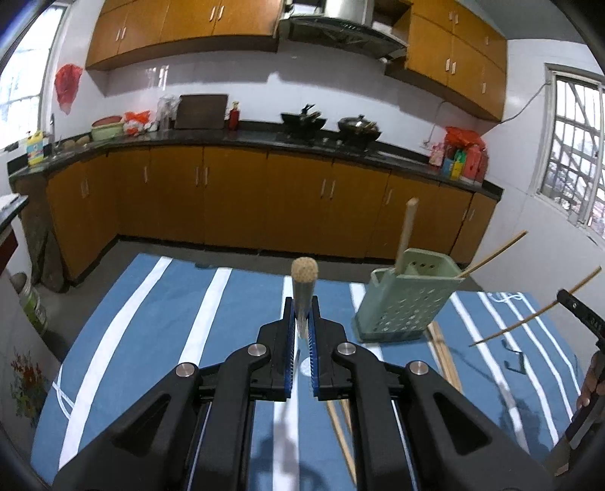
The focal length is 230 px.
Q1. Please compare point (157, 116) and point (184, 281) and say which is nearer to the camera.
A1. point (184, 281)

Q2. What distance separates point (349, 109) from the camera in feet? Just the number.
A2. 5.3

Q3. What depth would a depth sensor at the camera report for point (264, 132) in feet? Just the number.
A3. 5.2

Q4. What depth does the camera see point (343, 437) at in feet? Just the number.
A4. 0.7

